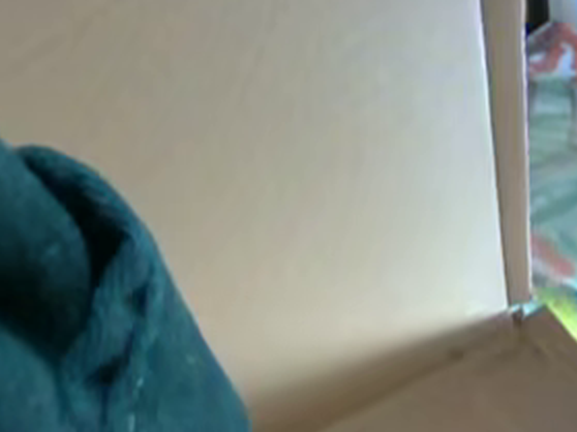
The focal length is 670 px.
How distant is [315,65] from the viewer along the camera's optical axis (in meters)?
0.512

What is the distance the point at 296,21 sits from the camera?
18.85 inches

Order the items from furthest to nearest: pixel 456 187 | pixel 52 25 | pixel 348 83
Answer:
pixel 456 187 > pixel 348 83 > pixel 52 25

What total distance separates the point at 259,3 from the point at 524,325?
26.24 inches

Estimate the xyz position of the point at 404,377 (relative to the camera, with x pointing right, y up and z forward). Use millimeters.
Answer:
(161, -230, 966)

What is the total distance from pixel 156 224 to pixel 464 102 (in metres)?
0.288

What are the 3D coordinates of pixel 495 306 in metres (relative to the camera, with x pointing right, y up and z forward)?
(0.272, -0.123, 0.929)

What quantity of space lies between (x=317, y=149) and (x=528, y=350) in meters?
0.521

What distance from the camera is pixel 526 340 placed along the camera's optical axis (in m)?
0.941

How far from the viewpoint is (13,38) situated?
390 mm

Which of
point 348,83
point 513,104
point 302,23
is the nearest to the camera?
point 302,23

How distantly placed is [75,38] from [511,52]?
35.9 centimetres

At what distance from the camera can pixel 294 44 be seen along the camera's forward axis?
0.491 m

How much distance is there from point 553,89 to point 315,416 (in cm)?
202.2

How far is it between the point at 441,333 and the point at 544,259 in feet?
5.111

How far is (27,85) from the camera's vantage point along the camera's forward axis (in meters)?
0.414

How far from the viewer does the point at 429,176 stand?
2.190 feet

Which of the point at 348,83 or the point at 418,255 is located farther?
the point at 418,255

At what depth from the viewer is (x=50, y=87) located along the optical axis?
42.3 cm

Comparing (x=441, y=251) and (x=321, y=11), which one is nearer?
(x=321, y=11)

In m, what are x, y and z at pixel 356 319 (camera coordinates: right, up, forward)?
(0.078, -0.122, 0.799)

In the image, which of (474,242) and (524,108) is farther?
(474,242)

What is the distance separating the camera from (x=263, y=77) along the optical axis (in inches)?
19.62
